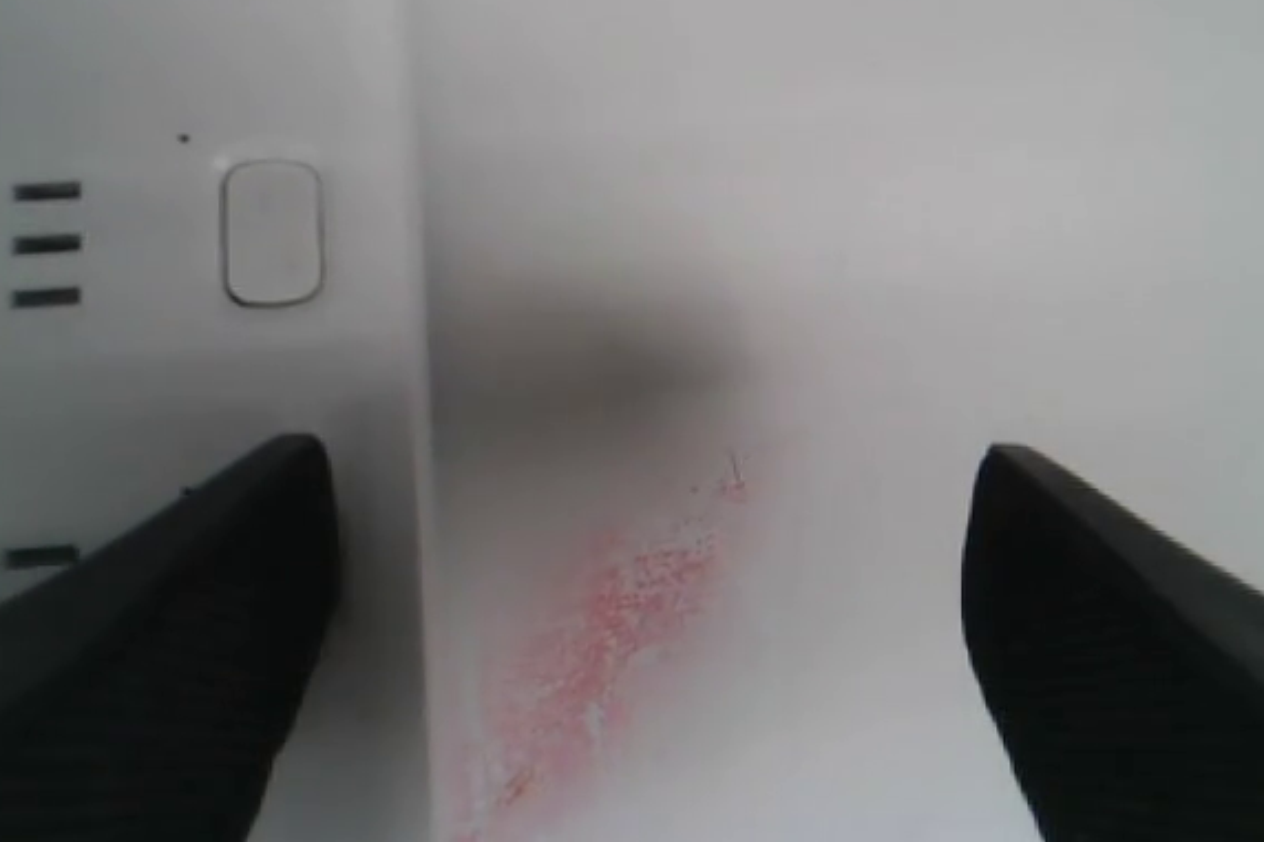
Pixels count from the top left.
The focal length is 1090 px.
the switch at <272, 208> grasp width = 1.1 centimeters
